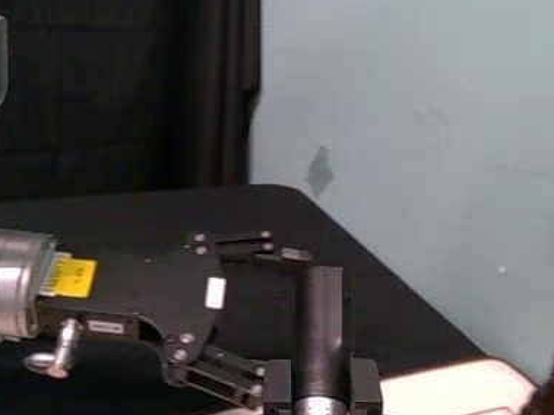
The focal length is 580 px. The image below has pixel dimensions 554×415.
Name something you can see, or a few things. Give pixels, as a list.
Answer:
- water-based marker (322, 349)

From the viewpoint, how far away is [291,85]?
0.822 metres

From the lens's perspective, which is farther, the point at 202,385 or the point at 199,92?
the point at 199,92

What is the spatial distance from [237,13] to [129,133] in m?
0.255

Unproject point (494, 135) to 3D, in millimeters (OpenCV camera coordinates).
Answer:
(185, -61, 481)

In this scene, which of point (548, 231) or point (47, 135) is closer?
point (548, 231)

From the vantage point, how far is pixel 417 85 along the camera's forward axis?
570 millimetres

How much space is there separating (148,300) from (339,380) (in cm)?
17.7

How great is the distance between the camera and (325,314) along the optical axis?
0.548ft

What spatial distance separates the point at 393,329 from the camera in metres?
0.523

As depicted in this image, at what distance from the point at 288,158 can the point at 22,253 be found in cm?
57.6

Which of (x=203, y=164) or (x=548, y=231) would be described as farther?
(x=203, y=164)

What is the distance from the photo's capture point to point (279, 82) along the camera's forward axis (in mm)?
857

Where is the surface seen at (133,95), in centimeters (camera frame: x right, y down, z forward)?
(-22.4, -17.6, 90.5)

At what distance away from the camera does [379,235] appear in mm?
646

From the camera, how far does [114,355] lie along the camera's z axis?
18.20 inches

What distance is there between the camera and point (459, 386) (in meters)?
0.450

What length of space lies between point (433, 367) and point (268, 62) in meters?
0.567
